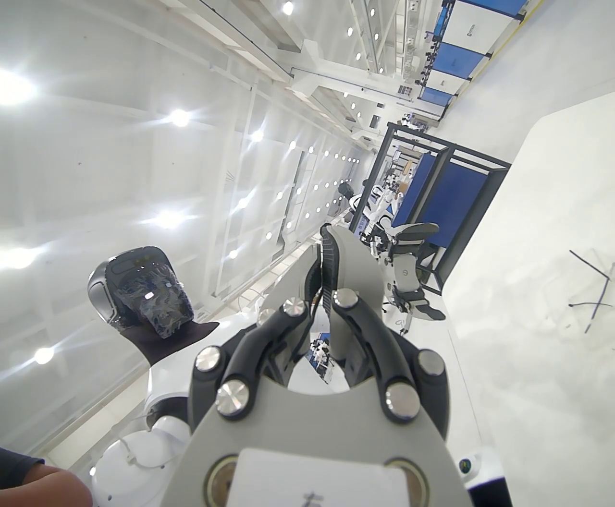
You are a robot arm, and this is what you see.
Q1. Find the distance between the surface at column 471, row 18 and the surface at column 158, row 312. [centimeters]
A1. Just about 483.8 cm.

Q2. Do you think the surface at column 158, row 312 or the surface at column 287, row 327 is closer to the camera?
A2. The surface at column 287, row 327 is nearer the lens.

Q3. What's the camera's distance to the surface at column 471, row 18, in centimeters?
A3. Estimated at 288.0 cm.

